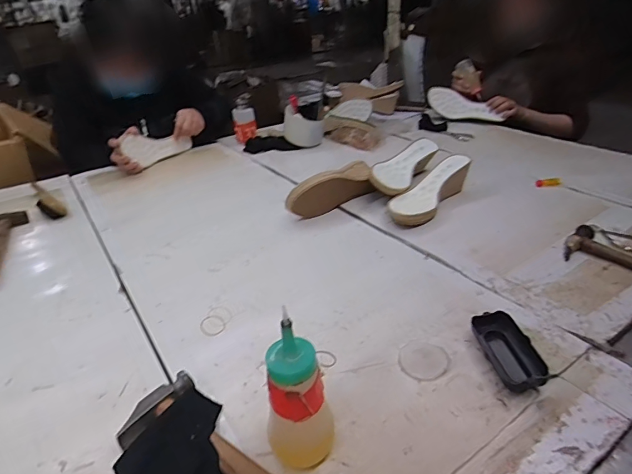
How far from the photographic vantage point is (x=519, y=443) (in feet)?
1.351

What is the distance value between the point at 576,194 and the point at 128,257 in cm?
91.2

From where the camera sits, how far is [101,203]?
100.5cm

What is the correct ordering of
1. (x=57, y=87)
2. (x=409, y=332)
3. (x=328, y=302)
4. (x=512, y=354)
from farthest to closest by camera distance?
(x=57, y=87), (x=328, y=302), (x=409, y=332), (x=512, y=354)

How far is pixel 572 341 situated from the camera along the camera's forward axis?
0.518m

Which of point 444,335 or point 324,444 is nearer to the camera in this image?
point 324,444

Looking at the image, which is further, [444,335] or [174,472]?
[444,335]

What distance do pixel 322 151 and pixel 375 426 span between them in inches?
35.16

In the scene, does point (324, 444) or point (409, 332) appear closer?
point (324, 444)

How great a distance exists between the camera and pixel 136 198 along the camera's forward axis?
1.023 metres

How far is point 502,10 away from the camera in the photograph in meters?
1.339

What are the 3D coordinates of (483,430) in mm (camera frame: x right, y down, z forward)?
(174, 200, 426)

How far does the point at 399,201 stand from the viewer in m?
0.866

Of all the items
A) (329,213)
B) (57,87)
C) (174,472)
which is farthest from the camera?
(57,87)

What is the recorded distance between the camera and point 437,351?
520 mm

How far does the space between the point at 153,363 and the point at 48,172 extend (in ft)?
3.181

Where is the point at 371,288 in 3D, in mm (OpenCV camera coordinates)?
(87, 80, 651)

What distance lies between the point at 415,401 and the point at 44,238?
772mm

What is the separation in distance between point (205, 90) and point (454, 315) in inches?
46.56

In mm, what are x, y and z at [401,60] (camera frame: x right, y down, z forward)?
(318, -654, 1539)

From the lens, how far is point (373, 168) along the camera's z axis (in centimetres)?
90.0

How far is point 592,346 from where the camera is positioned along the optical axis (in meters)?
0.505

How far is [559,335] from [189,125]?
3.491ft
